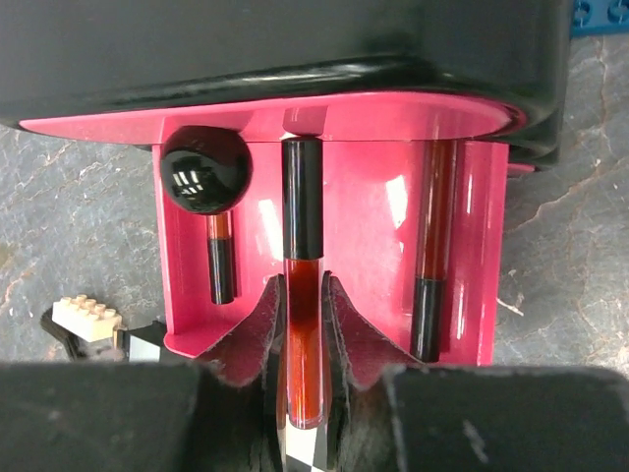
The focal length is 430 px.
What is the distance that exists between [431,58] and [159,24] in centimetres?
6.7

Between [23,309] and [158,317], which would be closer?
[158,317]

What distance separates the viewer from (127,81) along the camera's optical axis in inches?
4.29

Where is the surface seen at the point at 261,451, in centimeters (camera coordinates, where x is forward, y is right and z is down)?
(6.3, -0.8, 3.2)

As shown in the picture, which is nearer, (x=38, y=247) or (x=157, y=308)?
(x=157, y=308)

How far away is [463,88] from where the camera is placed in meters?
0.079

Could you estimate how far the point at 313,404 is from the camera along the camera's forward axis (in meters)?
0.133

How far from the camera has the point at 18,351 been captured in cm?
51.3

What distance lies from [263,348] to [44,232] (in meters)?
0.487

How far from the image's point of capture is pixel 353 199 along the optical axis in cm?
20.5

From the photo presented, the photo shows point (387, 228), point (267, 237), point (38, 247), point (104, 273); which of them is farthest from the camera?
point (38, 247)

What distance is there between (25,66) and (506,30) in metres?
0.146

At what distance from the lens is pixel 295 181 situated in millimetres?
129

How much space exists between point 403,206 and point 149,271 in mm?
275

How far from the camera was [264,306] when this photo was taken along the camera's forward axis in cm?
11.2

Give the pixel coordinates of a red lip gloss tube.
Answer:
(302, 325)

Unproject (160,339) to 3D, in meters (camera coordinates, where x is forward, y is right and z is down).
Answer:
(0.336, -0.123, 0.083)

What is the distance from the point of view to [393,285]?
0.200m
